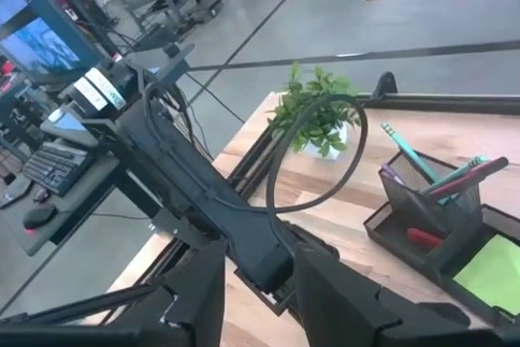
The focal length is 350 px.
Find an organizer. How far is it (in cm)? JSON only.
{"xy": [474, 220], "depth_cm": 42.7}
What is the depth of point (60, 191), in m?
1.028
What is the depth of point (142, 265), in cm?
74.9
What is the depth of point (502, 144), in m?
0.511
